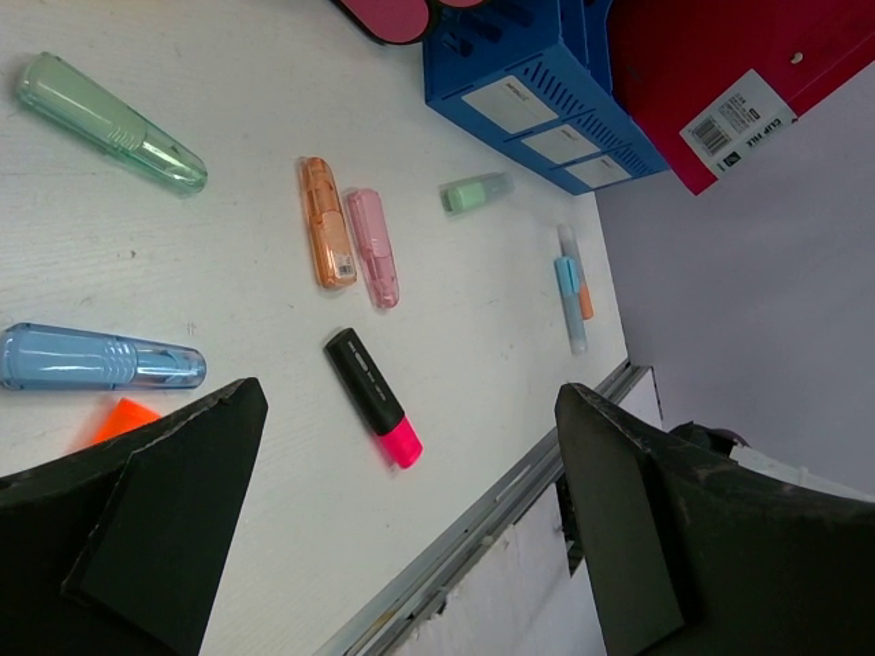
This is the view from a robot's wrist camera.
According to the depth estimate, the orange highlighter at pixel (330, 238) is 34.3 cm from the camera.
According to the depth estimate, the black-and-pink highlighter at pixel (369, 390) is 35.5 cm from the camera.
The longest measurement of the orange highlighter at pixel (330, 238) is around 8.6 cm.
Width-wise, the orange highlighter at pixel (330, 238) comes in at 2.3 cm.
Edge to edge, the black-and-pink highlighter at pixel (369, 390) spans 2.6 cm.
